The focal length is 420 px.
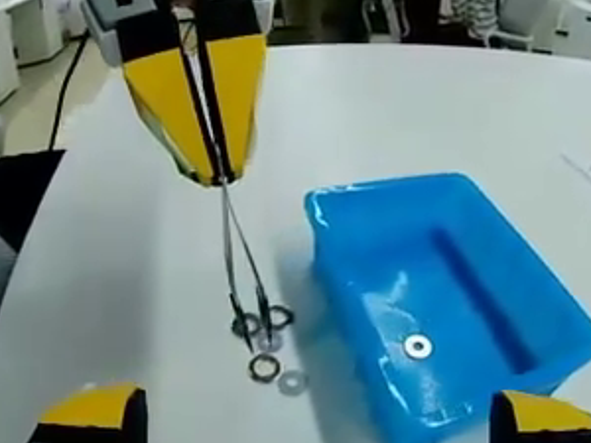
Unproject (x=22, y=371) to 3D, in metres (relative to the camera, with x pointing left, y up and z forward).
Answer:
(0.175, -0.095, 0.211)

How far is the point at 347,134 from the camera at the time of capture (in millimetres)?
447

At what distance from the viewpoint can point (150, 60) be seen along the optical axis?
12.7 cm

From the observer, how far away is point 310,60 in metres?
0.661

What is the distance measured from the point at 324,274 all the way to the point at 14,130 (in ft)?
8.645

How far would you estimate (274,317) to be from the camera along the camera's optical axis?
0.255 meters

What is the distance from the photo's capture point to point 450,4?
1.939 meters

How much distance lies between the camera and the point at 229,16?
137 millimetres

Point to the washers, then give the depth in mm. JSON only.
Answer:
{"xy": [262, 341], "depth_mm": 241}

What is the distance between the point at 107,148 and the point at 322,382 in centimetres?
34.9

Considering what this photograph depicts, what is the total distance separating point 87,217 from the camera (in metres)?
0.332

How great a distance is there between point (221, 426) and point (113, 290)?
0.128 meters

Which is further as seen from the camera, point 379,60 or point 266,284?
point 379,60

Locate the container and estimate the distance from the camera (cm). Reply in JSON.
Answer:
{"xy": [528, 310], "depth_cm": 22.1}

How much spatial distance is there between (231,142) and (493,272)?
0.206 m

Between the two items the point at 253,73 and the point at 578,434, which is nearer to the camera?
the point at 578,434

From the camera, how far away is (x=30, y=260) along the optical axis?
28.8cm

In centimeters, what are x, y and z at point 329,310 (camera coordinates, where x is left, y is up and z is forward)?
(-2.1, -5.6, 26.0)

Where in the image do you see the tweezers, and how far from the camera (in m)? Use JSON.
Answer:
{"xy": [264, 288], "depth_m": 0.275}

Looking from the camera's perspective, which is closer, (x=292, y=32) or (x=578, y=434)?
(x=578, y=434)
